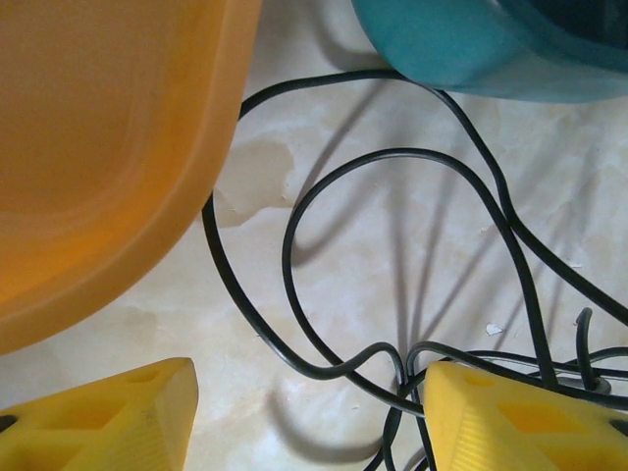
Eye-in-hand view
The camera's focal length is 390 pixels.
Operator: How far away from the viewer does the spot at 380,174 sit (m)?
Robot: Approximately 0.149 metres.
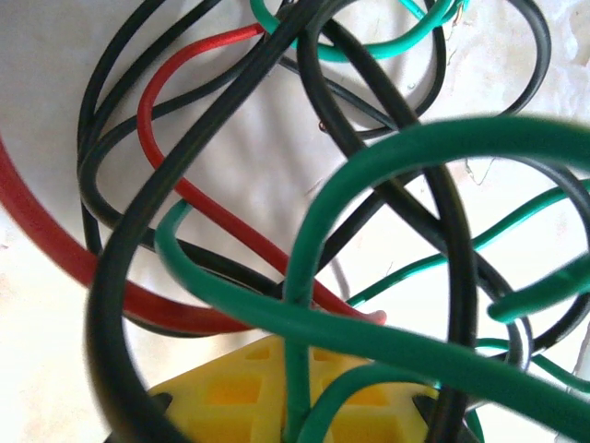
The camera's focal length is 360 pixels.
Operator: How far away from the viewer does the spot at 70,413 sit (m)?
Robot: Approximately 0.094 metres.
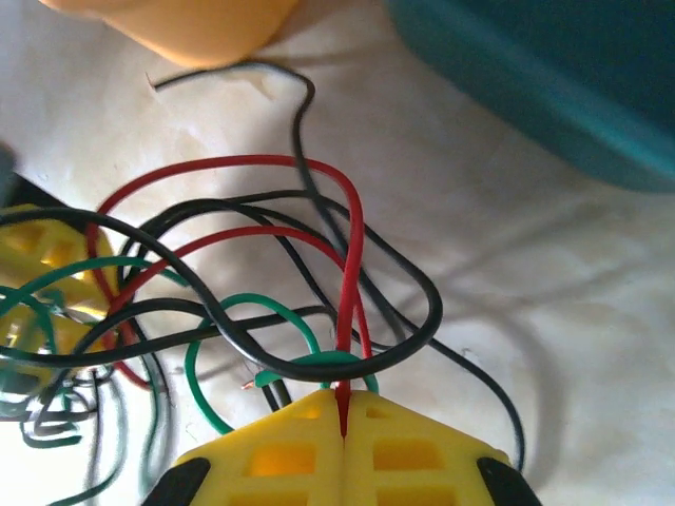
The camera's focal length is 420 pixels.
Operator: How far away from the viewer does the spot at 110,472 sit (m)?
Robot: Approximately 0.193 metres.
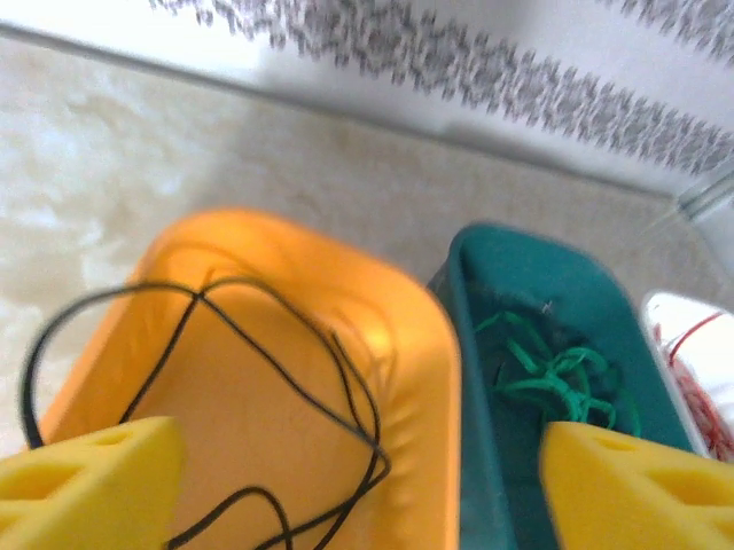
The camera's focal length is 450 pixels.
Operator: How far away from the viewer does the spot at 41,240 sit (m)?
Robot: Approximately 0.249 metres.
